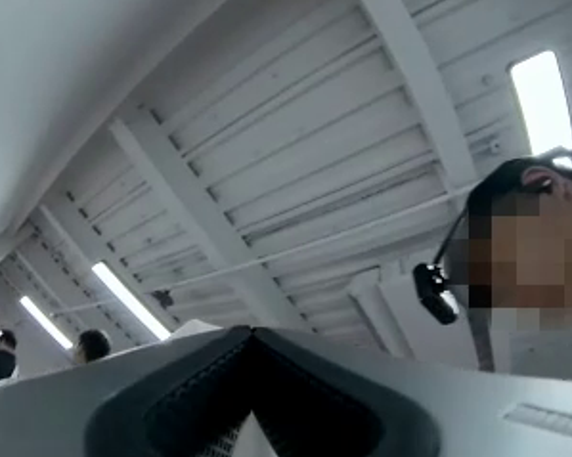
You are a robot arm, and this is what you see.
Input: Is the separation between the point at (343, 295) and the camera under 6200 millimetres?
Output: Yes
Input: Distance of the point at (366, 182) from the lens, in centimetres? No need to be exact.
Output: 190 centimetres
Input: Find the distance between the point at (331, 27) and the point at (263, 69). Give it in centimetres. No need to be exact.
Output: 48 centimetres
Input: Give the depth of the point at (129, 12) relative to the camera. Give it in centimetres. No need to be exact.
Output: 85 centimetres
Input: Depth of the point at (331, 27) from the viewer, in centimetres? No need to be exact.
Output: 138 centimetres
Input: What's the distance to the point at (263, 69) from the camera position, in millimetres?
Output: 1592 millimetres
